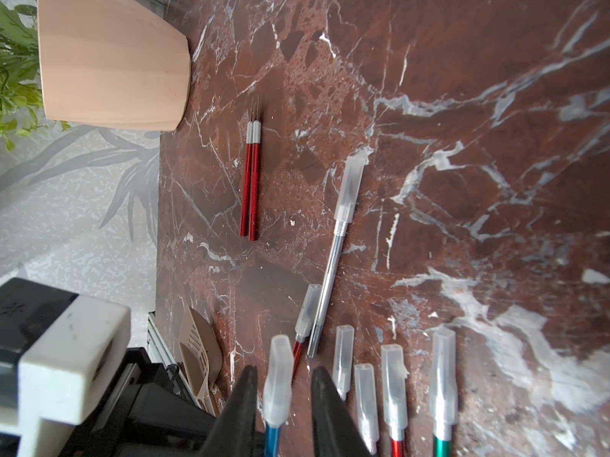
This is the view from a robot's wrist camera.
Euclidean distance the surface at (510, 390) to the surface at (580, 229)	7 centimetres
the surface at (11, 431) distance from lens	8 centimetres
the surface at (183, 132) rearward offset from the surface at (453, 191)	30 centimetres
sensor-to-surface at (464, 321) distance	13 centimetres
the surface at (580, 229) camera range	11 centimetres
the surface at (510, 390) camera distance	12 centimetres
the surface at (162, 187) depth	54 centimetres
